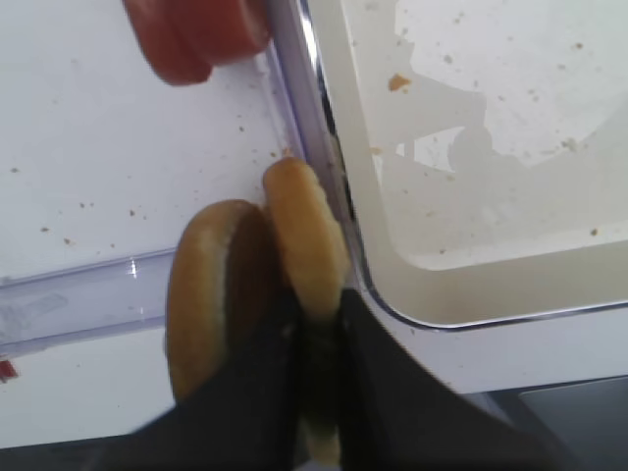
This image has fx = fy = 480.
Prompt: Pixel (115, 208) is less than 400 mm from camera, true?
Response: Yes.

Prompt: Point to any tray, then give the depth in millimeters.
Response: (471, 216), 179 mm

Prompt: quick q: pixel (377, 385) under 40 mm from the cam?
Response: No.

